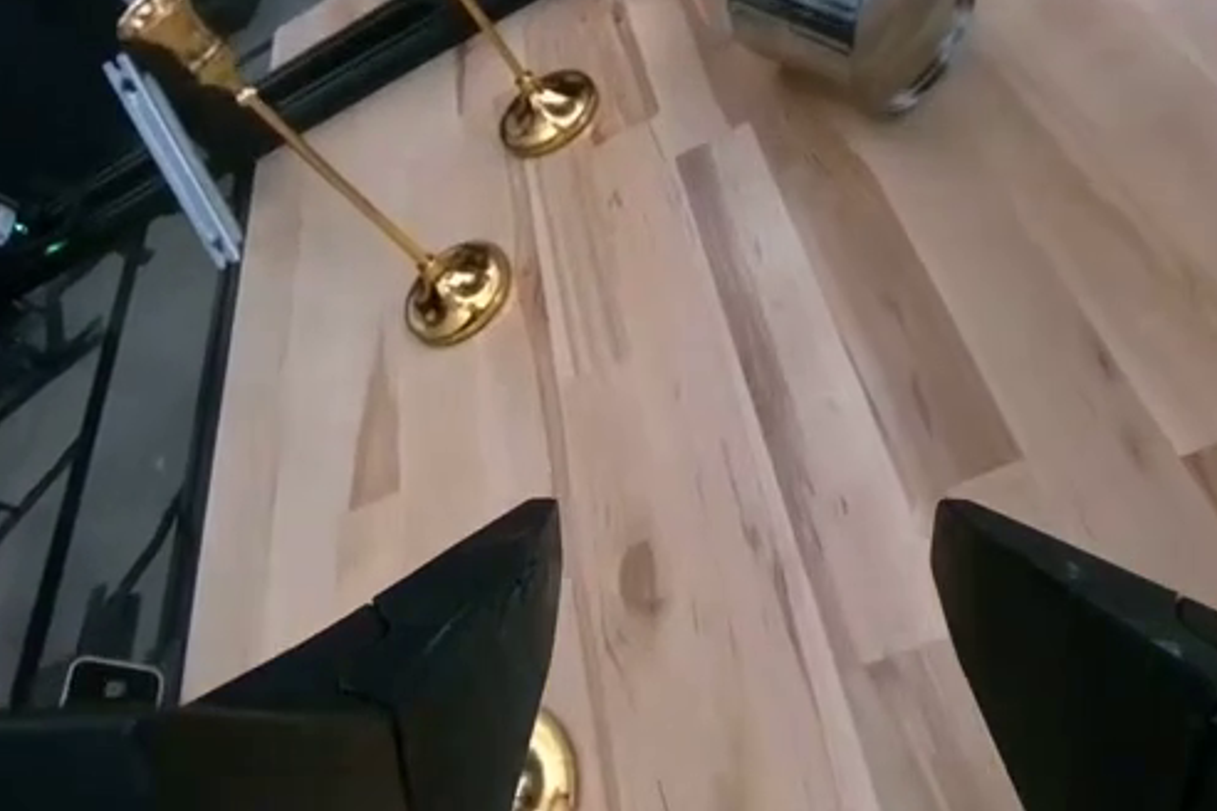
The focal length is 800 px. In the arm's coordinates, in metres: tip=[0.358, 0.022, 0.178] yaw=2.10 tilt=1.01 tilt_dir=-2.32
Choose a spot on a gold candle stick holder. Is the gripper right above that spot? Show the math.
Gold candle stick holder: at (458, 292)
Spot straight below the gripper: (969, 744)
Error right in the picture ≈ -0.220 m
Error up in the picture ≈ 0.239 m
Picture right, in the arm's axes = (cos(yaw), sin(yaw)) = (cos(2.10), sin(2.10)) = (-0.505, 0.863)
Picture up, in the arm's axes = (-sin(yaw), cos(yaw)) = (-0.863, -0.505)
Move = error right · picture right + error up · picture up = -0.220 · (-0.505, 0.863) + 0.239 · (-0.863, -0.505) = (-0.095, -0.311) m
Goal = tip + move = (0.358, 0.022) + (-0.095, -0.311) = (0.263, -0.289) m
Length of the move = √((-0.095)² + (-0.311)²) = 0.325 m
Lined up (within 0.02 m)? 0.325 ≥ 0.02, so no
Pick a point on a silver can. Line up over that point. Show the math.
Silver can: at (854, 11)
Spot straight below the gripper: (969, 744)
Error right in the picture ≈ 0.016 m (measured parallel to the ground, though from here the point appears left of the landing spot)
Error up in the picture ≈ 0.279 m
Picture right, in the arm's axes = (cos(yaw), sin(yaw)) = (cos(2.10), sin(2.10)) = (-0.505, 0.863)
Picture up, in the arm's axes = (-sin(yaw), cos(yaw)) = (-0.863, -0.505)
Move = error right · picture right + error up · picture up = 0.016 · (-0.505, 0.863) + 0.279 · (-0.863, -0.505) = (-0.249, -0.127) m
Goal = tip + move = (0.358, 0.022) + (-0.249, -0.127) = (0.109, -0.105) m
Length of the move = √((-0.249)² + (-0.127)²) = 0.280 m
Lined up before moving (within 0.02 m)? 0.280 ≥ 0.02, so no
